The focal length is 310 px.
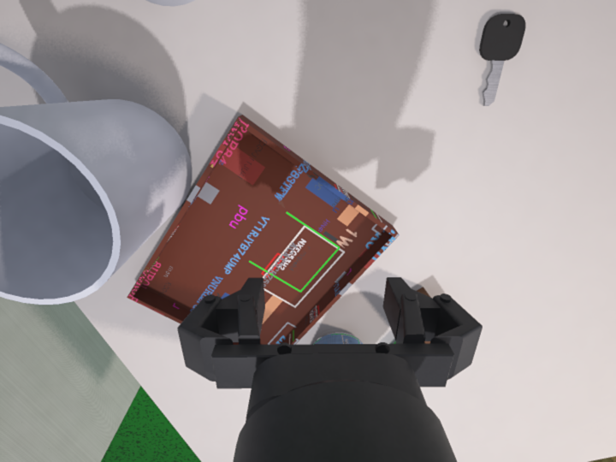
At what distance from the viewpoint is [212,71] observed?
7.51 inches

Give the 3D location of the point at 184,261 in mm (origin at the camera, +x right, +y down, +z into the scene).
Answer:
(-97, 24, 243)

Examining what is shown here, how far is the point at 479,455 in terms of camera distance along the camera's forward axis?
370 mm

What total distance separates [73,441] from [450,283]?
715mm

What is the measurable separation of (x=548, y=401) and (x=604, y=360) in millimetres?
69

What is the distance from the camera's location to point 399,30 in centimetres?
18.5

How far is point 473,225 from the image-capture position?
241 mm

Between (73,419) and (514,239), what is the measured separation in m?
0.770

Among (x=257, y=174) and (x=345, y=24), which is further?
(x=257, y=174)

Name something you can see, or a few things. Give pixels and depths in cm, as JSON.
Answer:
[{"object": "mug", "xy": [63, 204], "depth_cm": 19.7}, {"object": "tray", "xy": [263, 238], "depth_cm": 23.6}, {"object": "key", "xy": [500, 48], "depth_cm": 18.7}]

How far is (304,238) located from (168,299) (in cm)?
12.5

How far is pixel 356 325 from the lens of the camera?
0.279m

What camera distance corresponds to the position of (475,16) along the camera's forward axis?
7.19 inches

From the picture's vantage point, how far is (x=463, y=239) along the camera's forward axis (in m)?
0.245

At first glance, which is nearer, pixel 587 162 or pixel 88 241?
pixel 88 241

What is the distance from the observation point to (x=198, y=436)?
0.339 meters

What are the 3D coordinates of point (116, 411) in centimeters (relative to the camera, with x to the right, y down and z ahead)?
(-41.6, 39.2, 67.6)
